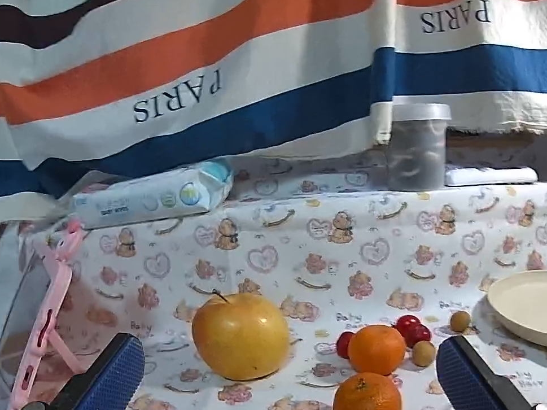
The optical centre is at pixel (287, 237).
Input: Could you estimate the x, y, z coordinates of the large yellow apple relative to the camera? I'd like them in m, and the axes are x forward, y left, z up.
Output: [0.285, 0.040, -0.084]
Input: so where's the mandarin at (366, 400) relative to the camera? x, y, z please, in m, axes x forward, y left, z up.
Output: [0.210, -0.053, -0.111]
